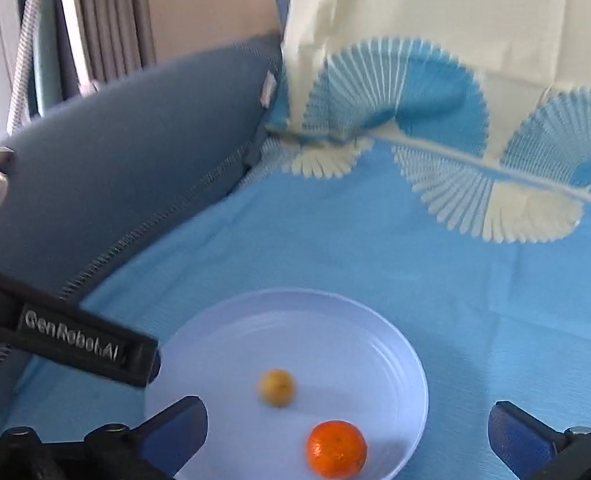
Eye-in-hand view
**For this photo, is the spot at column 295, row 361 or the spot at column 538, row 236 closer to the camera? Tell me briefly.**
The spot at column 295, row 361 is nearer the lens.

**Please compute the straight-line distance between the spot at column 163, row 210 and the spot at column 349, row 131. Tell me briefly.**
About 273 mm, straight-line.

**Depth difference? the spot at column 349, row 131 vs. the spot at column 181, row 146. Tell me briefly.**
Depth difference is 106 mm.

**How far is the spot at column 274, row 174 from me, looking through this camera? Tell me briefly.**
Looks like 555 mm.

**Please tell me the depth of the spot at column 163, row 210 as seen from the camera. Tell me briefly.**
It's roughly 467 mm from the lens.

**Depth reading at the spot at column 354, row 149? Tell me briefly.**
Depth: 574 mm.

